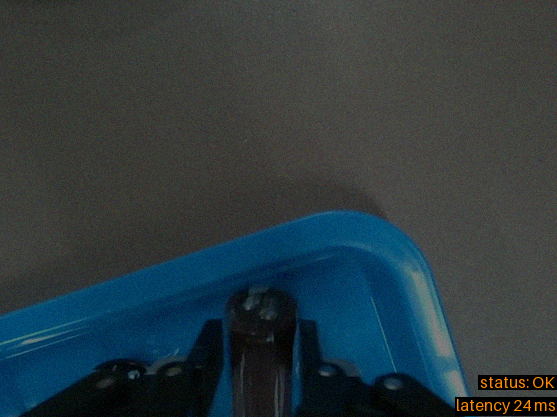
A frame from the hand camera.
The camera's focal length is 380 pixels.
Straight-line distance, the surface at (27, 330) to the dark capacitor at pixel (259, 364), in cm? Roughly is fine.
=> 10 cm
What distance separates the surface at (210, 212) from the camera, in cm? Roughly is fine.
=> 18 cm
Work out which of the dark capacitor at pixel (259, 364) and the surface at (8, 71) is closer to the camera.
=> The dark capacitor at pixel (259, 364)
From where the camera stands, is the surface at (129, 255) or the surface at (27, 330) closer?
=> The surface at (27, 330)
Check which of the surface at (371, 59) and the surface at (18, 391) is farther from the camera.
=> The surface at (18, 391)
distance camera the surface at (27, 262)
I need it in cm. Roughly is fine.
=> 20 cm
